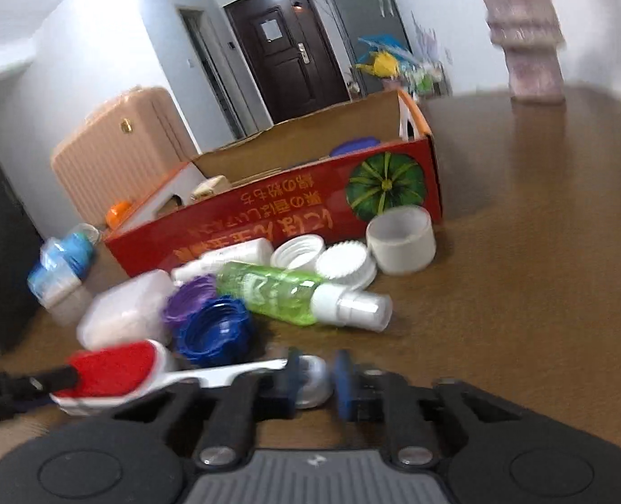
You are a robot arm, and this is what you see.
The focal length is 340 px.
Q1. What is the range offset of the point at (x=74, y=173) behind the point at (x=495, y=228)? Answer in m.
A1. roughly 0.376m

Q2. How far from the point at (x=369, y=434) is the point at (x=74, y=173)? Answer in m.
A2. roughly 0.754m

Q3. what is distance of the point at (x=399, y=382) to the camera
Answer in m.
A3. roughly 0.087m

